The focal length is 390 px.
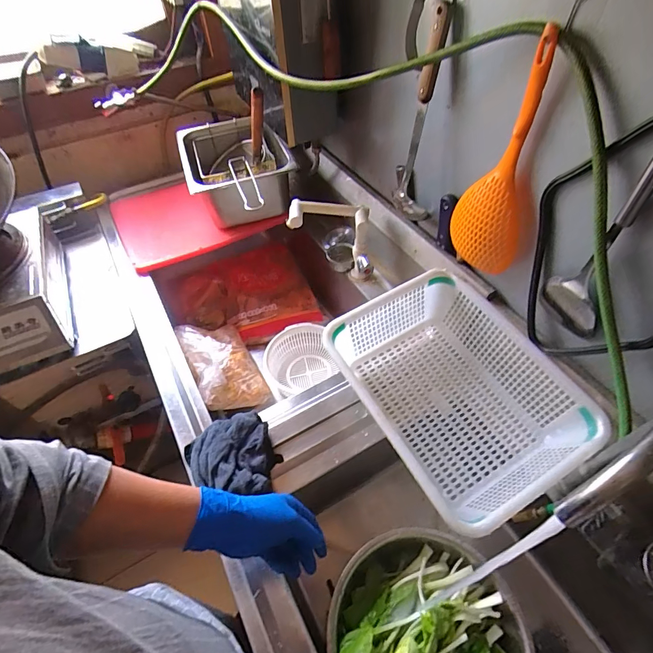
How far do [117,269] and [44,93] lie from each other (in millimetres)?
522

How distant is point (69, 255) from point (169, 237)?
0.820ft

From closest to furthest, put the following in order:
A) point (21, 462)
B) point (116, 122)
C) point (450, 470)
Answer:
point (21, 462), point (450, 470), point (116, 122)

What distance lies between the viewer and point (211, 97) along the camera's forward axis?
3.776 ft

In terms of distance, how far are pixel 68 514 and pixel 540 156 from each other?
67.4 centimetres

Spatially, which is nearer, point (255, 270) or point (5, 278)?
point (5, 278)

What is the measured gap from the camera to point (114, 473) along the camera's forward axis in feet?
1.283

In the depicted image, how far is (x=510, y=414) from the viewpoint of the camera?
68.5 cm

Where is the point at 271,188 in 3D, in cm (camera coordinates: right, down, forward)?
(-14.2, -35.7, 100.3)

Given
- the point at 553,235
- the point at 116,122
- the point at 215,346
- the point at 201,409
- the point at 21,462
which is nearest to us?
the point at 21,462

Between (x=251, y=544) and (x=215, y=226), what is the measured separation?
842 millimetres

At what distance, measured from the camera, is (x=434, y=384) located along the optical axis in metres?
0.731

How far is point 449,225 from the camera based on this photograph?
0.700 metres

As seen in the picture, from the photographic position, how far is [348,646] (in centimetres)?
56.3

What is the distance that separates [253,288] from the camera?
1.085m

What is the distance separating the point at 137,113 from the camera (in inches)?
43.72

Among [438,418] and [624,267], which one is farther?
[438,418]

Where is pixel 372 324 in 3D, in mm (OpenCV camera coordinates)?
(85, -3, 724)

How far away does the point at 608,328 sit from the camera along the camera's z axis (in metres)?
0.513

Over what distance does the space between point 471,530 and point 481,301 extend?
14.90 inches

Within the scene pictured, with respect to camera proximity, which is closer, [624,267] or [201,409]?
[624,267]

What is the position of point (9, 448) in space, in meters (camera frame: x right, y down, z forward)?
(-0.273, 0.105, 0.334)

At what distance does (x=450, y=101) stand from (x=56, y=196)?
95.9 centimetres
